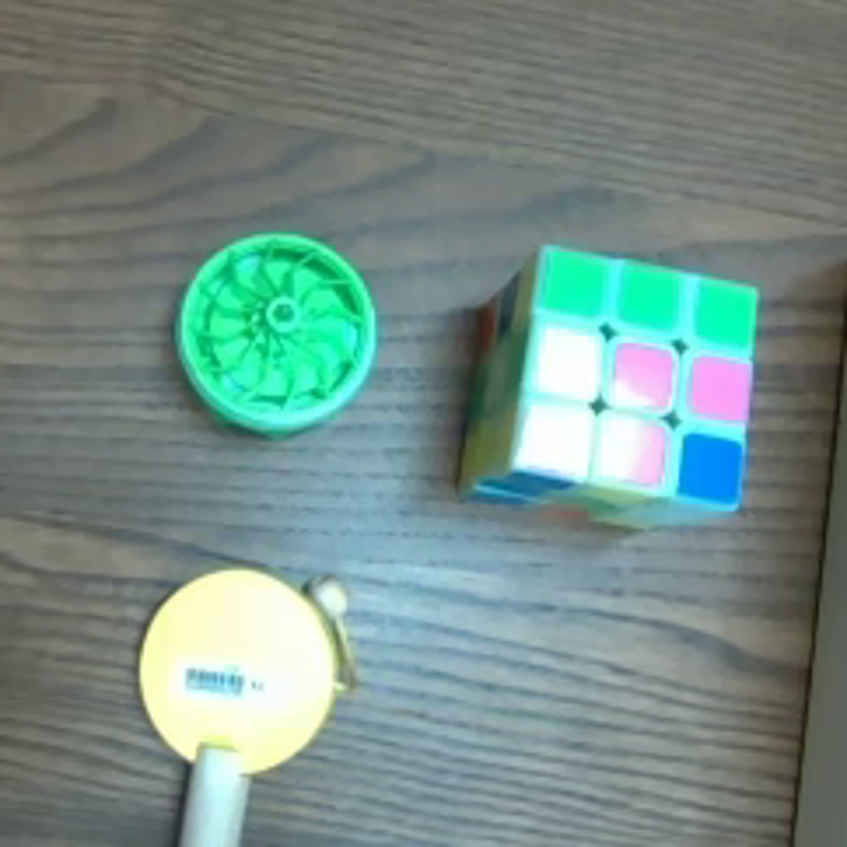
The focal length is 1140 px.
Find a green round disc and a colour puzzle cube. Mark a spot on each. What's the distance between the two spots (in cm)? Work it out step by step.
Green round disc: pixel (278, 309), depth: about 29.5 cm
Colour puzzle cube: pixel (610, 341), depth: about 27.0 cm
Offset in the image plane: about 8.1 cm
Depth offset = 29.5 - 27.0 = 2.5 cm
Straight-line distance = sqrt(offset in the image plane^2 + depth offset^2) = sqrt(8.1^2 + 2.5^2) = 8.5 cm
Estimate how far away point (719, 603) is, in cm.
32.1
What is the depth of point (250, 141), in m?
0.325
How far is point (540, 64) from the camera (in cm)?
34.2
